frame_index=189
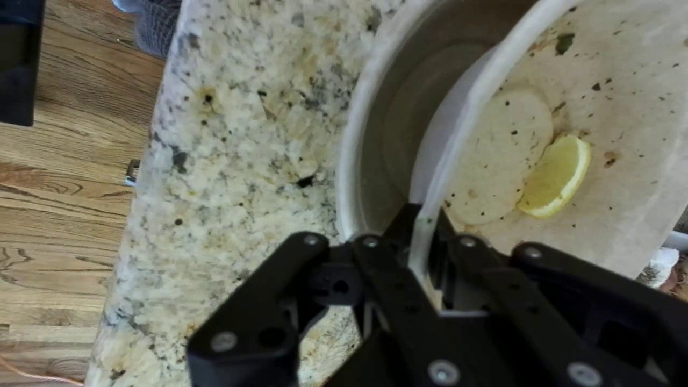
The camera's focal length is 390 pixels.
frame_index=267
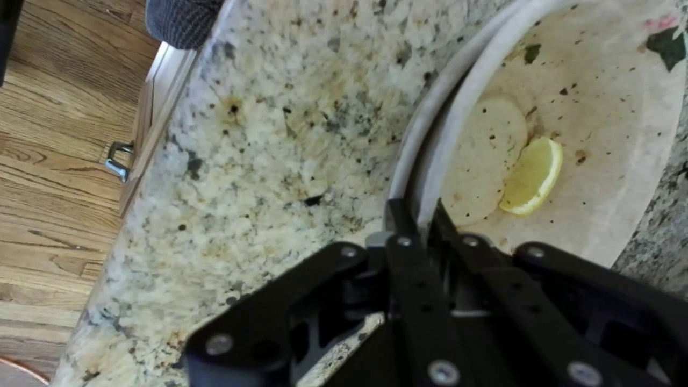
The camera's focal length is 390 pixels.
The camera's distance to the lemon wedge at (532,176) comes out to 10.4in.
